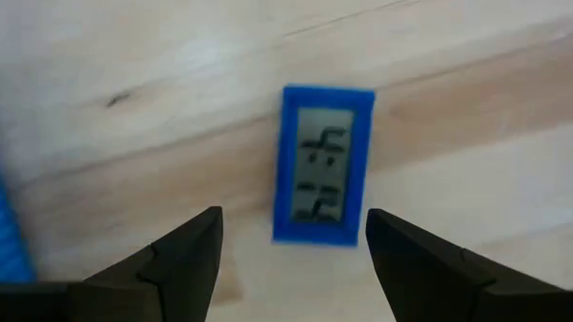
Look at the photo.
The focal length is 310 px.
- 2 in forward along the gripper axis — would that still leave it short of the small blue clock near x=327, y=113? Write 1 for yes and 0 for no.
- 0
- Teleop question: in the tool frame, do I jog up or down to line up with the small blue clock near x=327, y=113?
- Move the gripper up.
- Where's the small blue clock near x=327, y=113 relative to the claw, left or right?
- Should be right.
